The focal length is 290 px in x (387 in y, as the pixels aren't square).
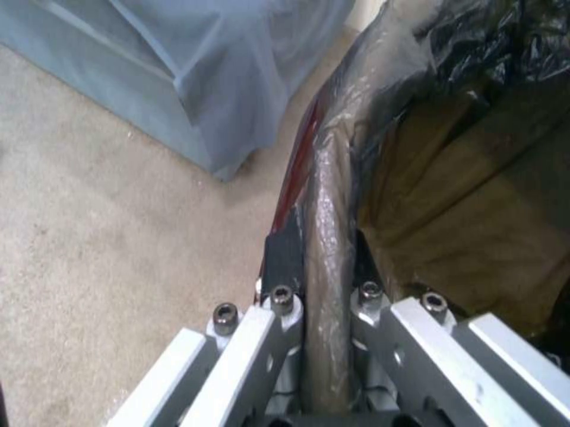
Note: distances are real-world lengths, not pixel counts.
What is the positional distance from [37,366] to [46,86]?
21.24 inches

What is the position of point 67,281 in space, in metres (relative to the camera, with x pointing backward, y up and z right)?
(-0.466, -0.078, -0.349)

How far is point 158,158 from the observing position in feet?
2.06

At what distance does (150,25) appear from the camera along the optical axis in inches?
15.39

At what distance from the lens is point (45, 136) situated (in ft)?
2.02

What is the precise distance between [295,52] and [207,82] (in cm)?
20.9

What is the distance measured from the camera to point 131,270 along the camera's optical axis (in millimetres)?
492

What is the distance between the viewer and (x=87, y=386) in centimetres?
39.7

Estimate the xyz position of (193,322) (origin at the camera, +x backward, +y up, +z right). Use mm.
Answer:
(-463, -126, -143)

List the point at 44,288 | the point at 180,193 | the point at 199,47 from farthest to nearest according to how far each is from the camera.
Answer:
1. the point at 180,193
2. the point at 44,288
3. the point at 199,47

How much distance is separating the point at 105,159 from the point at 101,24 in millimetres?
223

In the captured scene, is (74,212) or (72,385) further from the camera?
(74,212)

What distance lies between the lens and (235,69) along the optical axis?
0.40 meters

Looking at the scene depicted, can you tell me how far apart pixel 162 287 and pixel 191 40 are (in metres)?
0.29

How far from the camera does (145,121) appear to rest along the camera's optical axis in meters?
0.63

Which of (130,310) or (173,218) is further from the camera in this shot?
(173,218)

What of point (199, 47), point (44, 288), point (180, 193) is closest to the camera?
point (199, 47)

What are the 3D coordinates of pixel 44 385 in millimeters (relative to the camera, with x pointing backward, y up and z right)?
(-392, -171, -325)

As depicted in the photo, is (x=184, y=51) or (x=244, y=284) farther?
(x=244, y=284)

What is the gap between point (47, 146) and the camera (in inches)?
23.64

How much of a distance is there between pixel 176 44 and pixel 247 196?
273 mm

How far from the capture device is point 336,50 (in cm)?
97.6

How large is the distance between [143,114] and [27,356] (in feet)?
1.25
